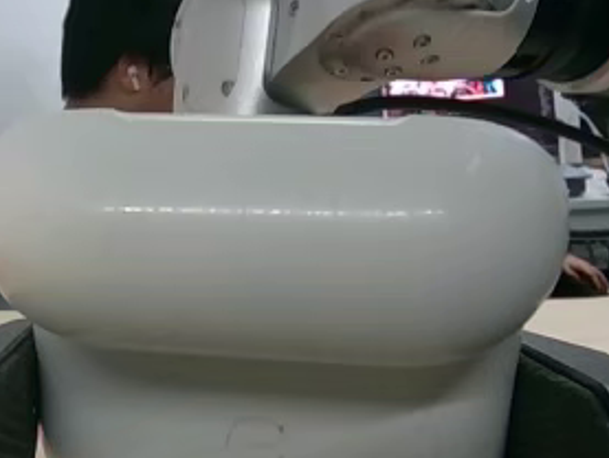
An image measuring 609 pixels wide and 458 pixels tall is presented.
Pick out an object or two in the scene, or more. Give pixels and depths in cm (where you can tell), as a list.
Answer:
- white case (271, 315): 7.7 cm
- person (128, 20)

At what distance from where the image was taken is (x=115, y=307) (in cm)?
7.9

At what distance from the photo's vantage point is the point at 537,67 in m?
0.319

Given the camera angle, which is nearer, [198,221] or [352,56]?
[198,221]

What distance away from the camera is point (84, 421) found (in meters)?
0.090

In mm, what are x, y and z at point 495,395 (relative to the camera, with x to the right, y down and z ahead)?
(19, 17, 89)

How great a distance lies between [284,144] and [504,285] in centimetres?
2.3

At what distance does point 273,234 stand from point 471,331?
19 millimetres

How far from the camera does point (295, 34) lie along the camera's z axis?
27.0 cm

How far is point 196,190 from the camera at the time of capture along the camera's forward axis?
7.8cm

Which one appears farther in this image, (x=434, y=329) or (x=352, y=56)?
(x=352, y=56)

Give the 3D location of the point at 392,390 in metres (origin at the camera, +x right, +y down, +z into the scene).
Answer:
(0.008, 0.016, 0.086)

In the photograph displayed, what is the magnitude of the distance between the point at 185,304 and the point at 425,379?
0.025 m

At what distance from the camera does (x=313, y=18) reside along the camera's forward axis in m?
0.265

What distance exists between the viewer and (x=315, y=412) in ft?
0.281

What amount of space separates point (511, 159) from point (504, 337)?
1.6 centimetres

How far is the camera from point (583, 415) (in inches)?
3.12
